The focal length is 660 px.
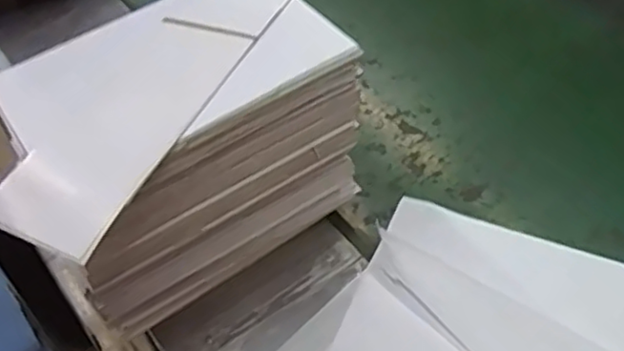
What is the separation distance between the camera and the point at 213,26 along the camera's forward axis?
0.636 meters

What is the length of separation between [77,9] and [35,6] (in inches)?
3.08

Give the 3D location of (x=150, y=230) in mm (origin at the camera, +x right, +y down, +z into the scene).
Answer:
(-145, 49, 588)

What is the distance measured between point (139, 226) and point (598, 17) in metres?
0.868

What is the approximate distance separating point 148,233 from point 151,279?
67 millimetres

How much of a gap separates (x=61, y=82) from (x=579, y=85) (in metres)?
0.773

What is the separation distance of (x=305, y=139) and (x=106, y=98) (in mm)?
200

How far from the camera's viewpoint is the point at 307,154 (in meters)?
0.649

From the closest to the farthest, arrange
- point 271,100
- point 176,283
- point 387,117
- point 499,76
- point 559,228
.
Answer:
point 271,100 → point 176,283 → point 559,228 → point 387,117 → point 499,76

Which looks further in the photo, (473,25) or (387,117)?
(473,25)

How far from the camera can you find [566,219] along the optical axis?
0.818 m

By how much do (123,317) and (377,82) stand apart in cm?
50.3

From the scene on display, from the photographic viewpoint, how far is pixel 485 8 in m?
1.163

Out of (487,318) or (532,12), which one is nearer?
(487,318)

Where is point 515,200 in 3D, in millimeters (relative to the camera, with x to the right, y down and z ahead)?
(253, 31, 816)

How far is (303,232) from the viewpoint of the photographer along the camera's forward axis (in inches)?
29.93

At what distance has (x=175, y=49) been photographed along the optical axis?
642 millimetres

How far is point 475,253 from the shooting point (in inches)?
28.77

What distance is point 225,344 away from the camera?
0.670 m

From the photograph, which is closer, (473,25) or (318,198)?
(318,198)

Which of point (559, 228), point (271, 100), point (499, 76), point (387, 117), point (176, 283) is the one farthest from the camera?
point (499, 76)

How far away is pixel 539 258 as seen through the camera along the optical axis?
718mm

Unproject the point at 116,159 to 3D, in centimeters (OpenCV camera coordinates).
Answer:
(-19.2, -1.5, 64.3)
